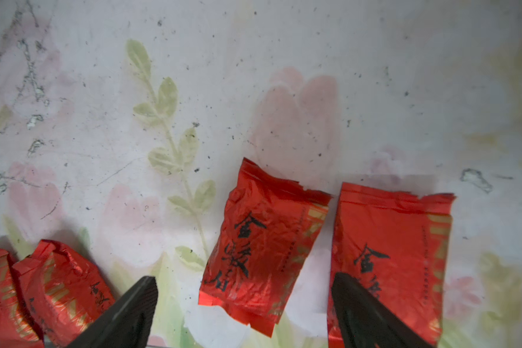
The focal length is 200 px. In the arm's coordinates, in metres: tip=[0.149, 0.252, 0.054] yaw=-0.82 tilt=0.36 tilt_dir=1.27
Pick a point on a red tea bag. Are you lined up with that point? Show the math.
Red tea bag: pixel (259, 244)
Where the gripper would land: (249, 264)
Offset right in the image ~ 0.006 m
Offset up in the image ~ 0.011 m
Image right, in the arm's axes = (cos(yaw), sin(yaw)) = (cos(-0.82), sin(-0.82)) = (0.682, -0.731)
Image up, in the arm's axes = (-sin(yaw), cos(yaw)) = (0.731, 0.682)
Move = offset right * image right + offset up * image up = 0.006 * (0.682, -0.731) + 0.011 * (0.731, 0.682) = (0.012, 0.003) m
New position = tip + move = (0.149, 0.252) + (0.012, 0.003) = (0.161, 0.255) m
Length of the move = sqrt(0.012**2 + 0.003**2) = 0.012 m
Lined up (within 0.02 m)? 0.012 < 0.02, so yes
